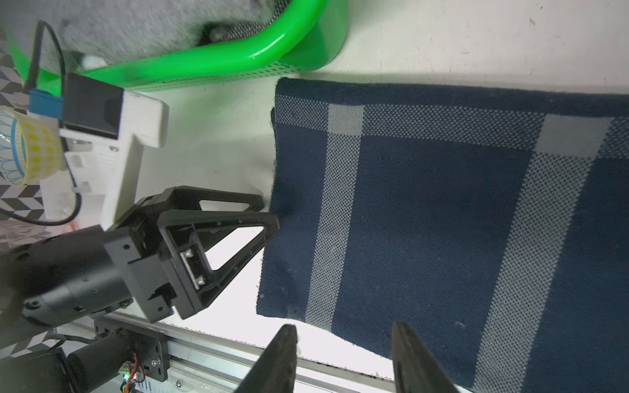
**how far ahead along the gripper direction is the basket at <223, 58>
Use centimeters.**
9.7 cm

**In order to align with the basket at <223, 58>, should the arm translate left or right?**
Left

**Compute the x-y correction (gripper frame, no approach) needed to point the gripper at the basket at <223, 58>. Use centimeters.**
6.4 cm to the left / 10.0 cm up

